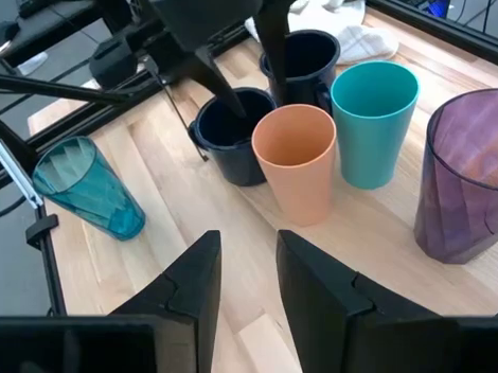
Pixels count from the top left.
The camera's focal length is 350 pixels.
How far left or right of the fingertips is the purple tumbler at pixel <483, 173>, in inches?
It's 8 inches right.

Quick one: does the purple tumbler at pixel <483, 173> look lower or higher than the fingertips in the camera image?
In the camera image, the purple tumbler at pixel <483, 173> appears higher than the fingertips.

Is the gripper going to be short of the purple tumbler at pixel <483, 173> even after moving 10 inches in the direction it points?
no

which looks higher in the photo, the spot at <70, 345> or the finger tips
The finger tips are higher in the photo.

